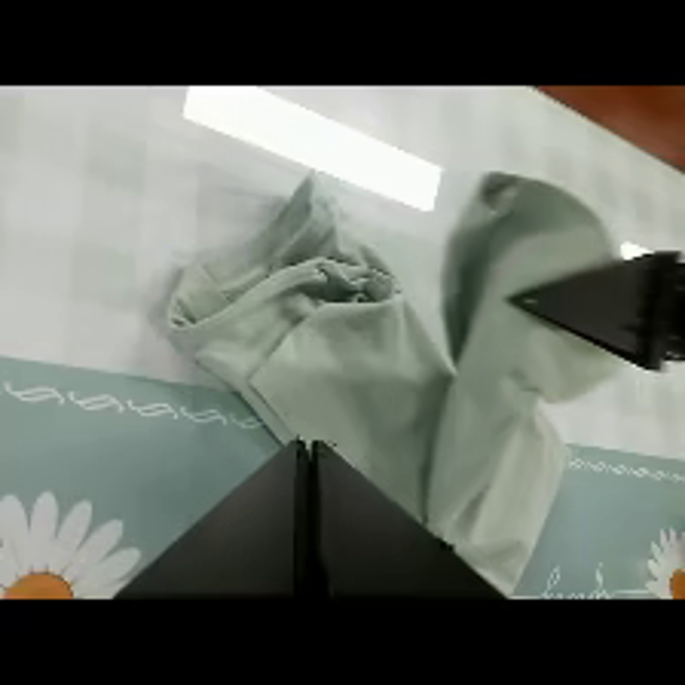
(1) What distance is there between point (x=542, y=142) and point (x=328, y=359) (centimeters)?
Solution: 40.0 centimeters
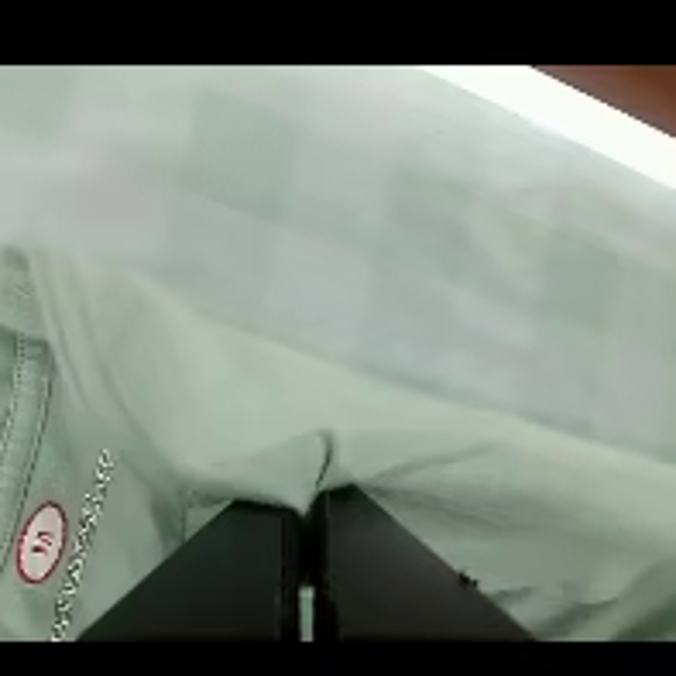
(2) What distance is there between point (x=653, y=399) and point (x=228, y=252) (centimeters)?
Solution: 20.2 centimeters
